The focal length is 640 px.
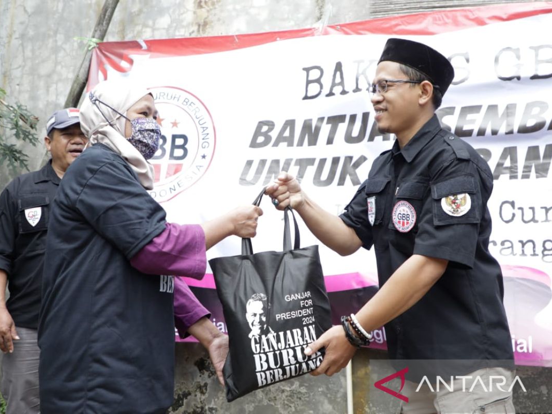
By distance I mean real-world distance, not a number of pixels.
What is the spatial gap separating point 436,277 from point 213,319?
198 centimetres

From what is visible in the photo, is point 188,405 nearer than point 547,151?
No

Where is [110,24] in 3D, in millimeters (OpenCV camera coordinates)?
(-1130, -1244, 4365)

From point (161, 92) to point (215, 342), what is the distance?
1992mm

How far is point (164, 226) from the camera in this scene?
2017mm

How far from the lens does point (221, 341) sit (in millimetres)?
2496

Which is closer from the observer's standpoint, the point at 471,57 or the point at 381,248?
the point at 381,248

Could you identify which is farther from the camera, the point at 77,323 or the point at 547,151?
the point at 547,151

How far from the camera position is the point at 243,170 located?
373 cm

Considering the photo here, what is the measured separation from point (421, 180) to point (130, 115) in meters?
1.03

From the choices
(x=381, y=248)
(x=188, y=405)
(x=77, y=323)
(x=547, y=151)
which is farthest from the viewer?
(x=188, y=405)

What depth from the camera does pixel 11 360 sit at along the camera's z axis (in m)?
3.33

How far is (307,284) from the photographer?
2.25 meters

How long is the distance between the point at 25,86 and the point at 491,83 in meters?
3.13

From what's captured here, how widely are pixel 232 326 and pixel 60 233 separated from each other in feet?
2.13

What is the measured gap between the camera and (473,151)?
7.19 ft

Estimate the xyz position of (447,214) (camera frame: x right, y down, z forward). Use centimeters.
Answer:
(55, 2, 204)

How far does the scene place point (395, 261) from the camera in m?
2.25

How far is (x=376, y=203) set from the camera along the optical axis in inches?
94.1

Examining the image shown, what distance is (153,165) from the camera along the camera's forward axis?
392cm

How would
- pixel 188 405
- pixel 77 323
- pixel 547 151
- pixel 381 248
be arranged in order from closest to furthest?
pixel 77 323 → pixel 381 248 → pixel 547 151 → pixel 188 405

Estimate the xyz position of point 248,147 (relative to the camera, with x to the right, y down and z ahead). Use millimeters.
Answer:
(-160, -346, 3734)

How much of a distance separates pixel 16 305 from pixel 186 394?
1.22 metres
